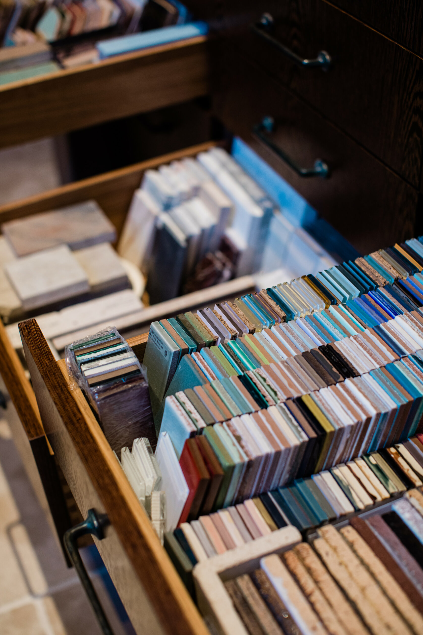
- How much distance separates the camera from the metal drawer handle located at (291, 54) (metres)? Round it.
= 1.3
